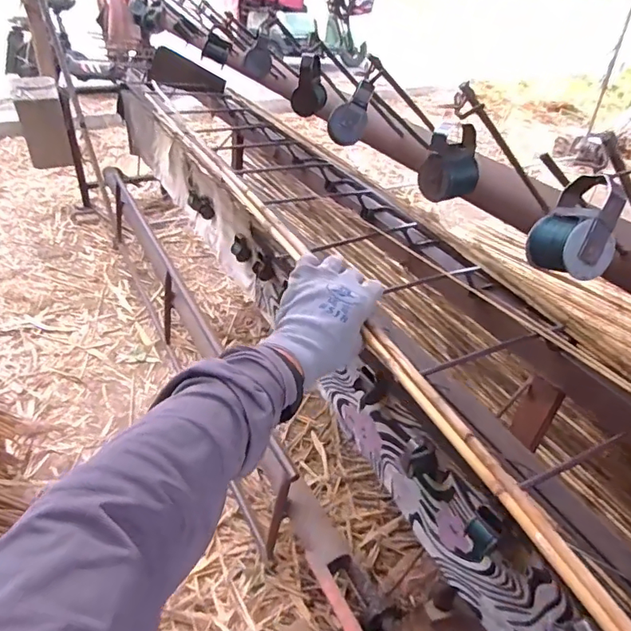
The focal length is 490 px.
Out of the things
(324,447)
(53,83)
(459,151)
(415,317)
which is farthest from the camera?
(53,83)

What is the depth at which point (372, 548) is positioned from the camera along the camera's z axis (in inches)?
55.23

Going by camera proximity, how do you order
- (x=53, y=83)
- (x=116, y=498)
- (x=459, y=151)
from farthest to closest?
(x=53, y=83) > (x=459, y=151) > (x=116, y=498)

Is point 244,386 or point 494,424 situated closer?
point 244,386

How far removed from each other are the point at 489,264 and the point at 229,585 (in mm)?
1051

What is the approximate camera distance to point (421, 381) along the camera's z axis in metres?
0.42

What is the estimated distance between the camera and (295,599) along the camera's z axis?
1.25m

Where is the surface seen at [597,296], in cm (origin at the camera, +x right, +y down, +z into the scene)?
(140.2, -9.5, 245.2)

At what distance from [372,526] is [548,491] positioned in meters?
0.87

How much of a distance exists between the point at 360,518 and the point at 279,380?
1.21 m

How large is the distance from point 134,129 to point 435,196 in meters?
2.50

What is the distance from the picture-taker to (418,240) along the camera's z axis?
3.167ft

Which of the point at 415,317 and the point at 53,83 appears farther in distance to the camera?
the point at 53,83

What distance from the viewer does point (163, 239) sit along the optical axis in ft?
9.26

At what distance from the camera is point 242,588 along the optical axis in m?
1.28

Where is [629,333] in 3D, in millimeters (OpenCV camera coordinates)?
(1449, 81, 2285)

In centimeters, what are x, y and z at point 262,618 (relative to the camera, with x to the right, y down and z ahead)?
(-13.0, 75.0, 121.9)

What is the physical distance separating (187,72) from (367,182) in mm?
963

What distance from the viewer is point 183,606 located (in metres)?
1.23

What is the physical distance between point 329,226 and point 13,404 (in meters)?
1.22

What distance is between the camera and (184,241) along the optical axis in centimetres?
275.8

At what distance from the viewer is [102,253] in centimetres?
253.9

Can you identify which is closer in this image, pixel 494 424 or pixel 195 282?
pixel 494 424
